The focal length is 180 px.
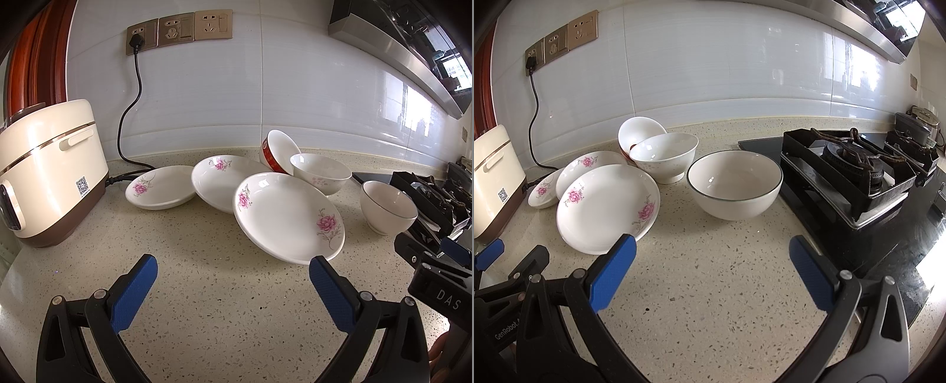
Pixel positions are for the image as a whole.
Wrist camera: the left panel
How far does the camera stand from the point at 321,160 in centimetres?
30.5

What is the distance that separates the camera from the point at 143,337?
0.107m

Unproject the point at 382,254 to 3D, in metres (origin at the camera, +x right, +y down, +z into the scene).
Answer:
(0.190, 0.066, 0.165)

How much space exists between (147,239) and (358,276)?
0.833ft

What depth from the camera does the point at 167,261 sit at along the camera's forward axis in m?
0.183

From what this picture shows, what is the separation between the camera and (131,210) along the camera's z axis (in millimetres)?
270

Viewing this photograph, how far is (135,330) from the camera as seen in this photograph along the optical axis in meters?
0.112

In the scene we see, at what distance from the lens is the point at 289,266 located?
0.567 feet

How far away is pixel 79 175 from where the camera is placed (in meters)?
0.217

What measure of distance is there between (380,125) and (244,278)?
1.899ft

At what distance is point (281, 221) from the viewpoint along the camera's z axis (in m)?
0.221

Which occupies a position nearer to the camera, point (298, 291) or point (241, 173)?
point (298, 291)

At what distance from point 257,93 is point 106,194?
394 mm

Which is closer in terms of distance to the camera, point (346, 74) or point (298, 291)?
point (298, 291)

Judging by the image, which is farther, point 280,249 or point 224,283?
point 280,249

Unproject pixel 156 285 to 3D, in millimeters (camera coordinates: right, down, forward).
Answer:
(-76, 83, 155)

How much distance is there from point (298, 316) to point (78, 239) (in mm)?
310
